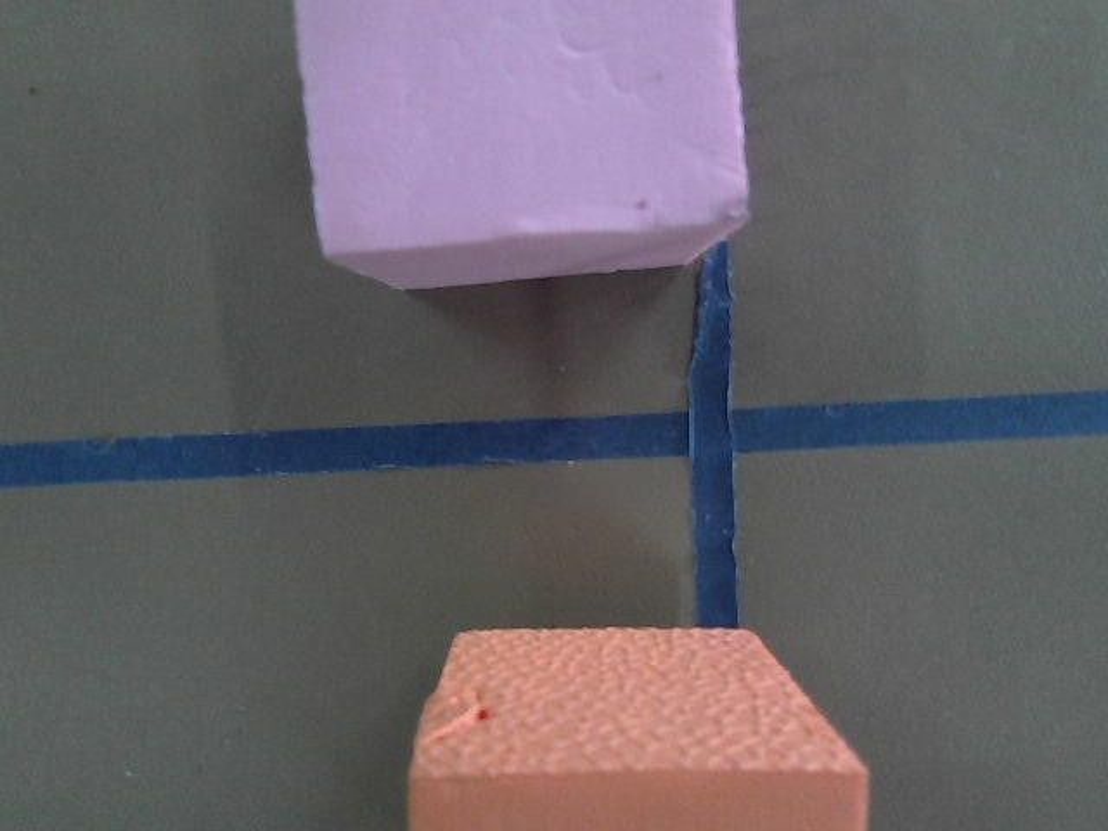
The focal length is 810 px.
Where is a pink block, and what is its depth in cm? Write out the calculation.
Location: (497, 139)
Opposite edges: (311, 147), (739, 115)
Span in pixels = √((739 - 311)² + (147 - 115)²) = 429 px
Real span ≈ 6.1 cm
Distance = focal length · real span / span in pixels = 810 · 6.1 / 429 = 11.5 cm
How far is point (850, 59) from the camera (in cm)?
17.1
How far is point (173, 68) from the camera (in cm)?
17.1
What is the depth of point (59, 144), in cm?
17.2
